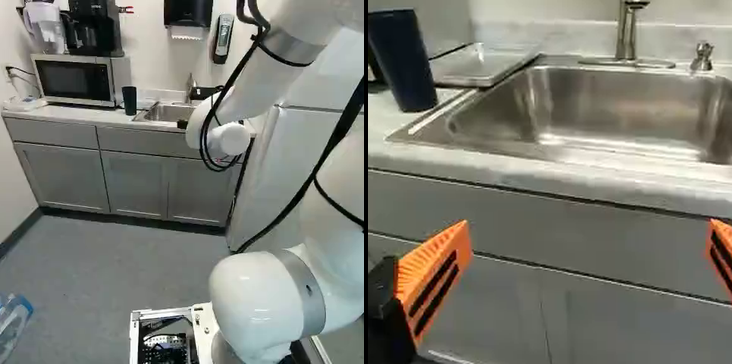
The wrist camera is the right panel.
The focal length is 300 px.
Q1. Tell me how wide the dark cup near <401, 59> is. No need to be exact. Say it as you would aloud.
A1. three inches

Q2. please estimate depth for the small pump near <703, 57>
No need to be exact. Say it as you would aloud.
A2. twenty-nine inches

